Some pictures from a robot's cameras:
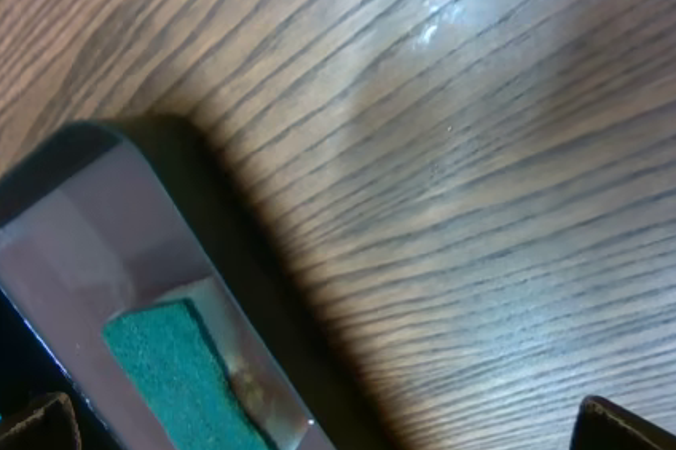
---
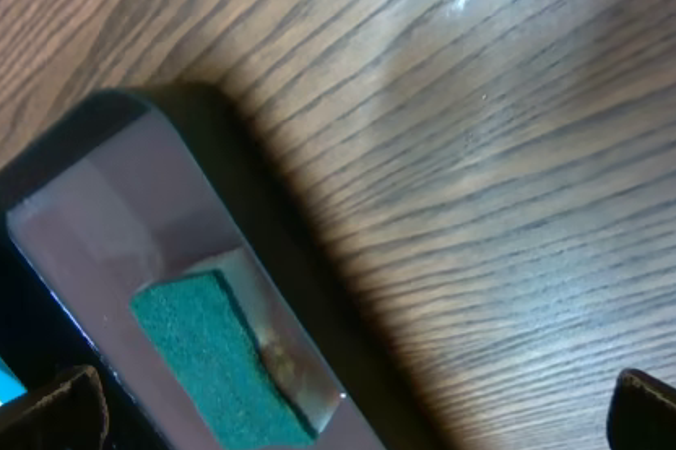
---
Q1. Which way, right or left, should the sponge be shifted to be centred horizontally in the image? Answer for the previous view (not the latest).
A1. right

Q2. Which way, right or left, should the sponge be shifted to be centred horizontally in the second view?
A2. right

